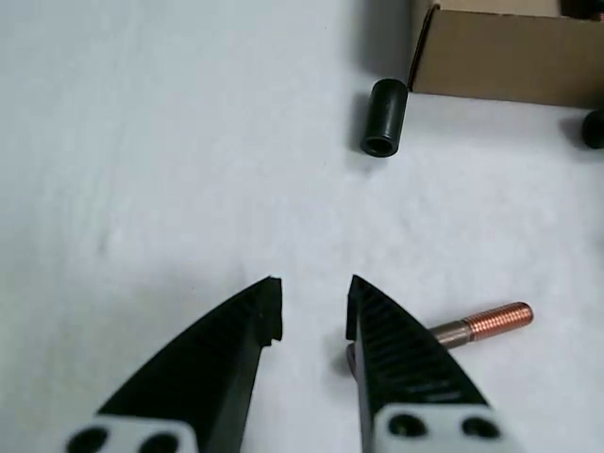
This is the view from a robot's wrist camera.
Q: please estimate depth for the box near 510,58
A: 195mm
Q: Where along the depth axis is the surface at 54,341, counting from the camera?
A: 176mm
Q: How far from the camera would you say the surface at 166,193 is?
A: 203mm
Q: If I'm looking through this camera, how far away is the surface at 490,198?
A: 197mm
